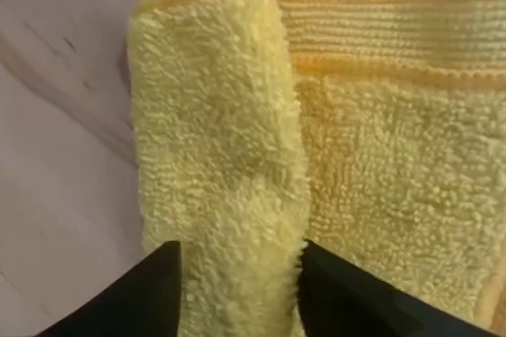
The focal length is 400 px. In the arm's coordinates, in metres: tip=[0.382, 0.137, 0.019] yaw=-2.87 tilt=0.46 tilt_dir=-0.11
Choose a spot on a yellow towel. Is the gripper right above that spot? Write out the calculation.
Yellow towel: at (228, 230)
Where the gripper would land: (241, 257)
Error right in the picture ≈ -0.001 m
Error up in the picture ≈ 0.011 m
Picture right, in the arm's axes = (cos(yaw), sin(yaw)) = (cos(-2.87), sin(-2.87)) = (-0.963, -0.268)
Picture up, in the arm's axes = (-sin(yaw), cos(yaw)) = (0.268, -0.963)
Move = error right × picture right + error up × picture up = -0.001 × (-0.963, -0.268) + 0.011 × (0.268, -0.963) = (0.004, -0.010) m
New position = tip + move = (0.382, 0.137) + (0.004, -0.010) = (0.386, 0.127) m
Length of the move = √(0.004² + (-0.010)²) = 0.011 m
Lined up (within 0.02 m)? 0.011 < 0.02, so yes
